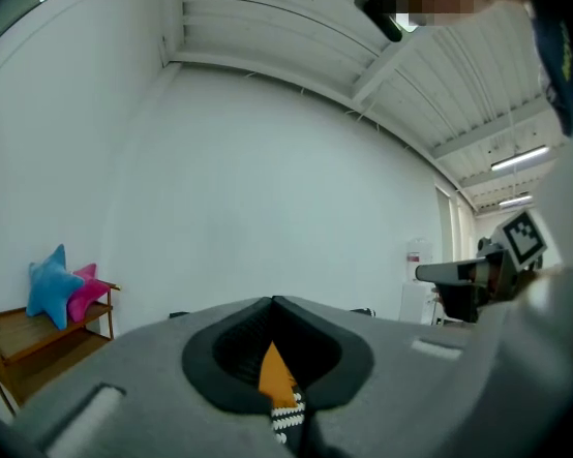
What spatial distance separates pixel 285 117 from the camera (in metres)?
1.254

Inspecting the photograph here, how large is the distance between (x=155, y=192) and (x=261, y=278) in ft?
3.009

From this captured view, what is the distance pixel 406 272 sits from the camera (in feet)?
5.104

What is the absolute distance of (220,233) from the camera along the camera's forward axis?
949mm

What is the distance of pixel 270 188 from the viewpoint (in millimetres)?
1109

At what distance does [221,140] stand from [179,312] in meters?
1.245

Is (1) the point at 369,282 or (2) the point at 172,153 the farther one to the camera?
(1) the point at 369,282

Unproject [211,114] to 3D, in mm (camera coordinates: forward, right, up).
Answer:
(1010, -600, 944)

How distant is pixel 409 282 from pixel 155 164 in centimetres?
257.6

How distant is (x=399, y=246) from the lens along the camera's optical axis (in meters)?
1.562

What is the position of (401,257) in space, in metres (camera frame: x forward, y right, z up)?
(1.557, 1.304, -0.332)

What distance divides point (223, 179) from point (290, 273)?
0.806m

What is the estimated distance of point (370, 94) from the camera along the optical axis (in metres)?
1.374

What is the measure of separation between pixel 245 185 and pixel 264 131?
0.525m

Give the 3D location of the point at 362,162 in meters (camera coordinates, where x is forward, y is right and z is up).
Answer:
(1.515, 0.820, 0.698)

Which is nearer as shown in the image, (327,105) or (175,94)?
(175,94)

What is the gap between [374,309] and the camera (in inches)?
52.29

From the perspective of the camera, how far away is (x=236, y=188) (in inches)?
40.14

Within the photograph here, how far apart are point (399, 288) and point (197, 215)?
2.072 m

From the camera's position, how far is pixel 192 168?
3.031 feet

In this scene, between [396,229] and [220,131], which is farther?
[396,229]
